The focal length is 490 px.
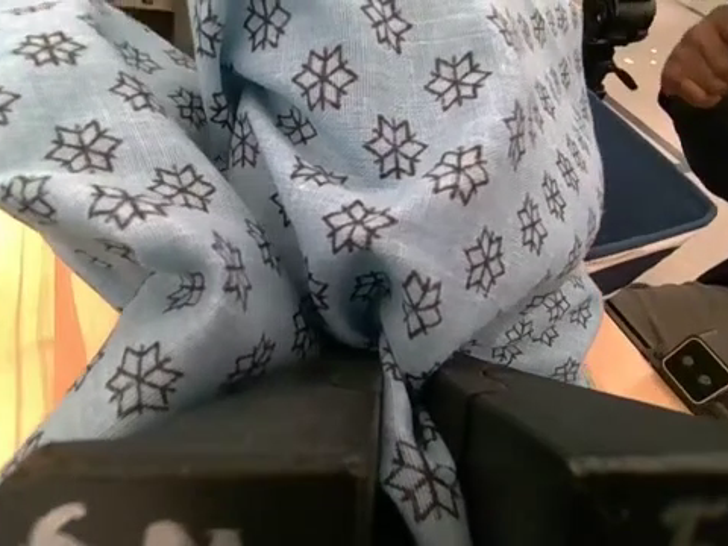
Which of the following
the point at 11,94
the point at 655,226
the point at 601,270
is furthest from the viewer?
the point at 655,226

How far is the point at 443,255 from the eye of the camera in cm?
7.9

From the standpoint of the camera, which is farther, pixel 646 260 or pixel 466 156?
pixel 646 260

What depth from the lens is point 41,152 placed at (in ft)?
0.240

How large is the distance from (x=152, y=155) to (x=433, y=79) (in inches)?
1.86

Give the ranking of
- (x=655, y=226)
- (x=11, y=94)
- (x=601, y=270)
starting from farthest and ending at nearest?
(x=655, y=226)
(x=601, y=270)
(x=11, y=94)

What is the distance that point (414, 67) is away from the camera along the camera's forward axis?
0.081 metres

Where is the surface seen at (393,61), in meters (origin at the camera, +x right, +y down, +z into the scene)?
(0.005, -0.035, 0.081)

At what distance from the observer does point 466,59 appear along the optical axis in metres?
0.081

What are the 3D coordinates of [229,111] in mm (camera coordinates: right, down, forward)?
(-25, -30, 90)

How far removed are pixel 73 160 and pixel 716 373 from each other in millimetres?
457

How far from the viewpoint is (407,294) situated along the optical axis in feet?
0.257

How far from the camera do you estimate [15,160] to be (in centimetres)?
7.2

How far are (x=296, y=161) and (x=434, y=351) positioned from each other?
0.039 metres

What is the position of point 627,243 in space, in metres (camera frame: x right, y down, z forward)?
(0.189, -0.021, 0.358)

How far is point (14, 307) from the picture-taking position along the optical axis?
1.277ft

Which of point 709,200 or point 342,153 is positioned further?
point 709,200

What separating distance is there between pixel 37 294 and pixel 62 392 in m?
0.100

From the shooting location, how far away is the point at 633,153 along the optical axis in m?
0.465

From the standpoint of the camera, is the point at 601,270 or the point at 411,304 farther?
the point at 601,270

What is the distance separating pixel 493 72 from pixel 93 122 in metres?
0.064

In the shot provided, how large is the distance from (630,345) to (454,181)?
417mm

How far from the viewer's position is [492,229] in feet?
0.276
